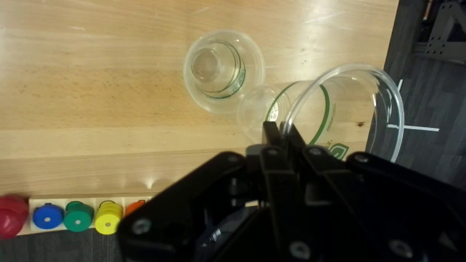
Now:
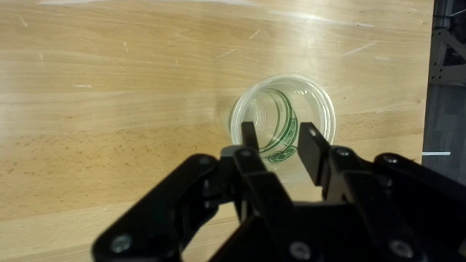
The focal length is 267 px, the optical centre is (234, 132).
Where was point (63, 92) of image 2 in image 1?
[62, 32]
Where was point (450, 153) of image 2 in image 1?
[438, 129]
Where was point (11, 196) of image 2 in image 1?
[22, 111]
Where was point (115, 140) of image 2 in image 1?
[104, 76]
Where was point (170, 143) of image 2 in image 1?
[149, 84]
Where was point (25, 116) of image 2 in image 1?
[32, 49]
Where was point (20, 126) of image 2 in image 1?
[28, 57]
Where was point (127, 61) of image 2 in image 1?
[114, 10]
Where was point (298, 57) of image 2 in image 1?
[265, 20]
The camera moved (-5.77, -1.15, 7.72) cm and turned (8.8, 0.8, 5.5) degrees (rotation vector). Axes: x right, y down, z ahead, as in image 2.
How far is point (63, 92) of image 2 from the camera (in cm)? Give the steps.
In image 1: (62, 32)
Lens distortion: small
Corrected for the turn = (62, 32) rotated by (-8.8, -0.8, -5.5) degrees = (57, 92)
Parallax in x = 57 - 63 = -6 px, too small to triangulate
Depth by eye: about 27.3 cm
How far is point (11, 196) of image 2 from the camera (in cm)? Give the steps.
In image 1: (22, 111)
Lens distortion: small
Corrected for the turn = (22, 111) rotated by (-8.8, -0.8, -5.5) degrees = (16, 173)
Parallax in y = 173 - 196 = -23 px
Pixels from centre = 173 - 132 = 41 px
Depth = (focal length * move down - pixels from centre * move ahead) / parallax = (267 * (-1.15) - 41 * 7.72) / (-23) = (-307.05 - 316.52) / (-23) = -623.57 / (-23) = 27.1 cm
